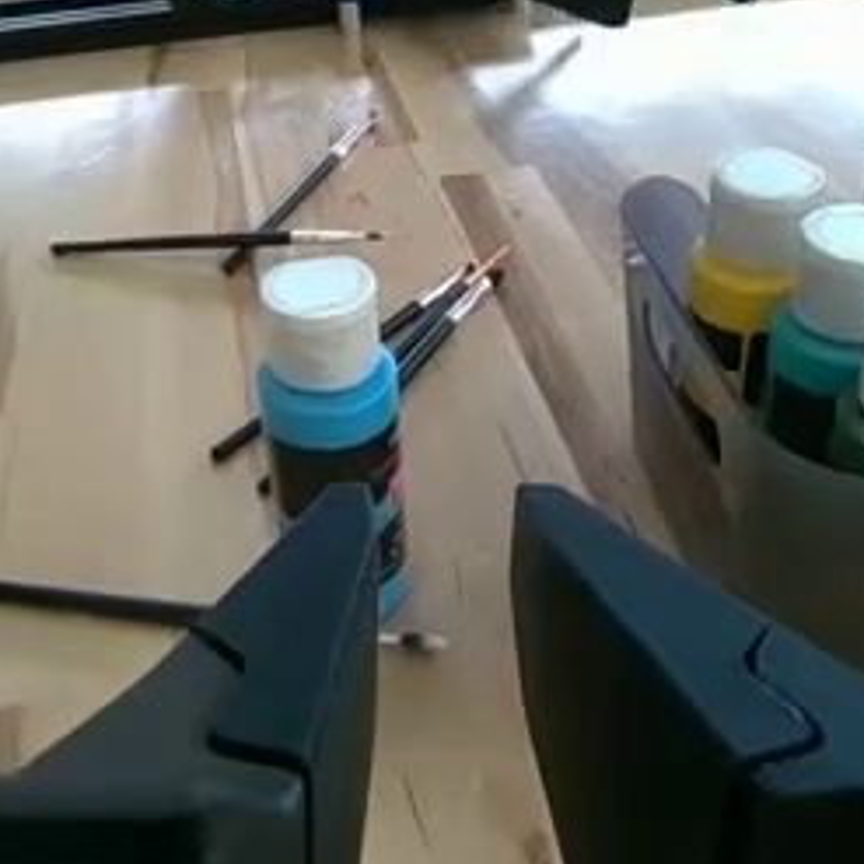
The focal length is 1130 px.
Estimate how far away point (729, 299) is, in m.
0.291
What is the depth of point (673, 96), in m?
0.578
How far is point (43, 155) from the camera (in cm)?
56.7
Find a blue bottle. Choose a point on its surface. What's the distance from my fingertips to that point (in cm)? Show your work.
Where the fingertips would meet: pixel (460, 522), depth ≈ 10.9 cm
Blue bottle: pixel (323, 369), depth ≈ 25.9 cm
Forward = object depth - fingertip depth = 25.9 - 10.9 = 15.0 cm
Right of the fingertips ≈ -1.7 cm
Down from the fingertips ≈ -1.0 cm
Total distance = √(forward² + right² + down²) = √(15.0² + (-1.7)² + (-1.0)²) = 15.1 cm
